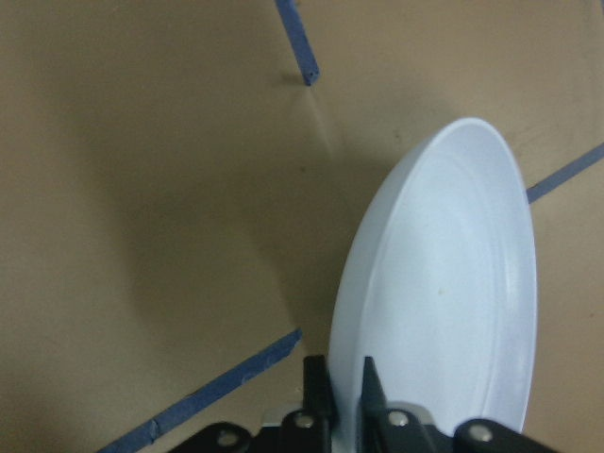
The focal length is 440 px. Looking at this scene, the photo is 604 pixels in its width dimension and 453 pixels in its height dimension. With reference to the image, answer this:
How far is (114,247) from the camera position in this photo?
0.184 metres

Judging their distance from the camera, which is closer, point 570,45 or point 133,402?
point 133,402

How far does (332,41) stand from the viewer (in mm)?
219

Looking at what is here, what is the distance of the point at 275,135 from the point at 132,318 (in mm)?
105

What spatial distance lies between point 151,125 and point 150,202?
3.3 cm

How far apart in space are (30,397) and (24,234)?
0.066m

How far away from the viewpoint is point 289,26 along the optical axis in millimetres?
209

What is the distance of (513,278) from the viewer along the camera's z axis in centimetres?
26.4

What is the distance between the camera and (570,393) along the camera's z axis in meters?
0.318

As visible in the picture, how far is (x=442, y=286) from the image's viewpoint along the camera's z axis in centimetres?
23.5

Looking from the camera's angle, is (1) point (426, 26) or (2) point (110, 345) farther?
(1) point (426, 26)

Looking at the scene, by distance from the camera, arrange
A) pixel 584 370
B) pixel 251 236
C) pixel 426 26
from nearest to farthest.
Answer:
pixel 251 236 < pixel 426 26 < pixel 584 370

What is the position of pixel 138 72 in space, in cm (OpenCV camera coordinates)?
(-7.0, -6.5, 18.3)

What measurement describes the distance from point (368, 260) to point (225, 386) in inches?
4.15

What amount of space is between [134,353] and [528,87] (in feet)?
0.903

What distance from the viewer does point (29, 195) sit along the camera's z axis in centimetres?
17.0

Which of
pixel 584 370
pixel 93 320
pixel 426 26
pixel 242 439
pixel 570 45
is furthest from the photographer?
pixel 584 370

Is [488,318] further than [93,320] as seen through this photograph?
Yes

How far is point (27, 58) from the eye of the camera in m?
0.166

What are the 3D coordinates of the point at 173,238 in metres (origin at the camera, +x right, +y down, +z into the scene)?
(-0.058, 0.004, 0.193)

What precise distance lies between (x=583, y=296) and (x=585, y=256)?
0.097ft

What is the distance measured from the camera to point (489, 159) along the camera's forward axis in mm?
224

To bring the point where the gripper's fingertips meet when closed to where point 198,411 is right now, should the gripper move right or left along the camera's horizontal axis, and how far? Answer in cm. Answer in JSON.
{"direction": "left", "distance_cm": 6.1}

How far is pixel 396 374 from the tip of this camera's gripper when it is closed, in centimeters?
5.8

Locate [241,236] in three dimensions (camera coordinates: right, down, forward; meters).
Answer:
(-0.030, 0.004, 0.206)

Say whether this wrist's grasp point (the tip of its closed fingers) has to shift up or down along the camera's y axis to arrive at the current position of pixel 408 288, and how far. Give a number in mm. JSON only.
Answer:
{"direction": "up", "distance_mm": 28}

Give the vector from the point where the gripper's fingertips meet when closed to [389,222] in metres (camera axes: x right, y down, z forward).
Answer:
(0.017, -0.060, -0.006)
